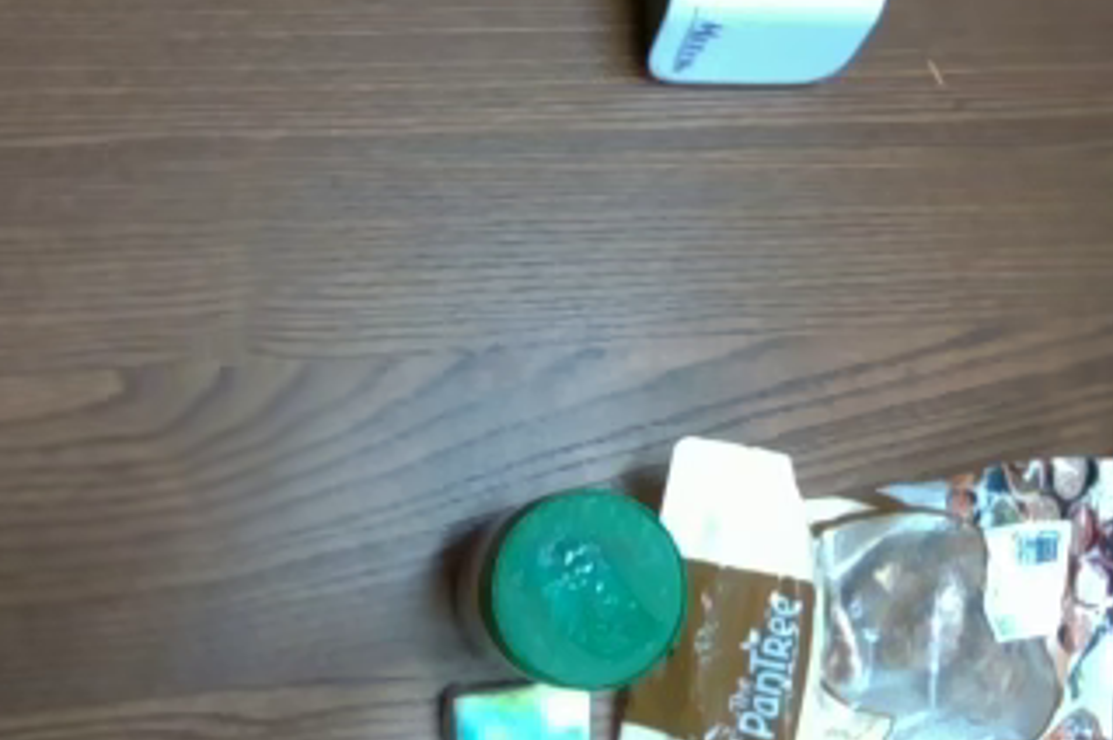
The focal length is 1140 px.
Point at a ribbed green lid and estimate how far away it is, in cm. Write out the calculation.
Pixel: (580, 574)
Endpoints: (486, 588), (682, 588)
Size in pixels = 682 - 486 = 196 px
Physical size ≈ 6.4 cm
Distance = focal length × physical size / size in pixels = 1140 × 6.4 / 196 = 37.2 cm
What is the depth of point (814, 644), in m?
0.436
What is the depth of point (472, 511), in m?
0.450
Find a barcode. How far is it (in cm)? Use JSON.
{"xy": [1037, 542], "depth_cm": 48.0}
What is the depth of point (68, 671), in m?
0.413
